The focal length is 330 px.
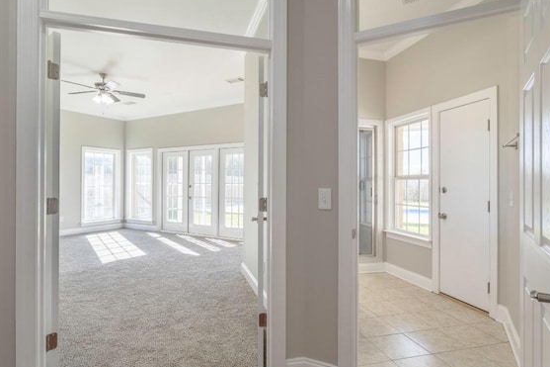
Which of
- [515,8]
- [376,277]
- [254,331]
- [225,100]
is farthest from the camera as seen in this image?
[225,100]

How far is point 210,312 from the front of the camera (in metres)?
3.21

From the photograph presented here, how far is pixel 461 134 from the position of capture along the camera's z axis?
345 centimetres

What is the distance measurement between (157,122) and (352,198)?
730 centimetres

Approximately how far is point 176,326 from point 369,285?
234 centimetres

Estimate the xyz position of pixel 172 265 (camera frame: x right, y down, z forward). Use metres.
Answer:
(-1.52, 1.22, 4.96)

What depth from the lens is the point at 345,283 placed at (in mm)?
1947

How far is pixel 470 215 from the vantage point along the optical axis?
336 centimetres

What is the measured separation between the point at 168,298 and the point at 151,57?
3.28 meters

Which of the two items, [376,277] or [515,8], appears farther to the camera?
[376,277]

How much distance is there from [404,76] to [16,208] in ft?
13.7

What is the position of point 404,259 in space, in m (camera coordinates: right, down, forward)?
(1.68, 0.99, 4.31)

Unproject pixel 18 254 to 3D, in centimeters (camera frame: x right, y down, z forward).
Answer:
(-128, 35, 167)

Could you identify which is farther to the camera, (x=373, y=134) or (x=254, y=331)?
(x=373, y=134)

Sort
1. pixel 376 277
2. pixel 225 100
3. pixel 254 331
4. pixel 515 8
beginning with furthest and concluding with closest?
pixel 225 100, pixel 376 277, pixel 254 331, pixel 515 8

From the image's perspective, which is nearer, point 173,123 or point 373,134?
point 373,134

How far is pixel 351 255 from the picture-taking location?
1.94m

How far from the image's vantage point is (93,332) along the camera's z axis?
9.05 ft

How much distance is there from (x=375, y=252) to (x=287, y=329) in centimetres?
296

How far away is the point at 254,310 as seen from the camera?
3.25 m

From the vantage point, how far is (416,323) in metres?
2.96

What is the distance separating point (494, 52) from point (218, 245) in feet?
17.3

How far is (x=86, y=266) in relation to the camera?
487 cm
